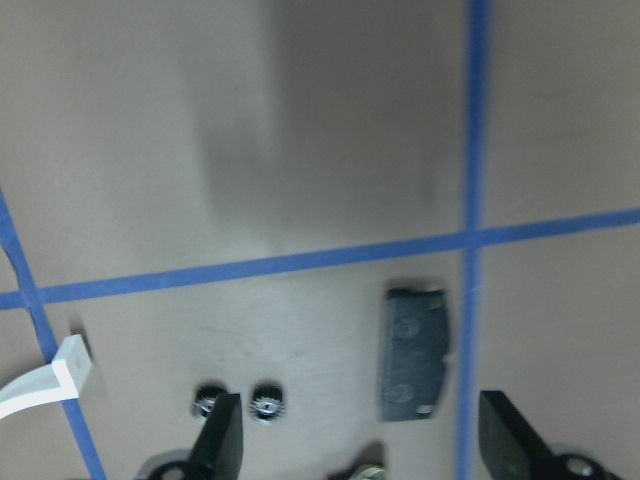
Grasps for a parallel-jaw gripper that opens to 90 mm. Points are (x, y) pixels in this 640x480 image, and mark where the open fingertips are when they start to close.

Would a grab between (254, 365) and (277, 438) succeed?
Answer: Yes

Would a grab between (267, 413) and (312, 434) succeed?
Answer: No

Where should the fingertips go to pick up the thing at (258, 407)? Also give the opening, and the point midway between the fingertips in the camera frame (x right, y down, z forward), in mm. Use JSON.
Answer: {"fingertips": [[231, 401], [302, 401]], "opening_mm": 43, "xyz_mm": [-34, 98, 285]}

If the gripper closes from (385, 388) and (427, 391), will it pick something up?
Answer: No

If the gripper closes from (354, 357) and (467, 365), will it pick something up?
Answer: Yes

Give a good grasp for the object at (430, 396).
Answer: [[361, 354], [463, 351]]

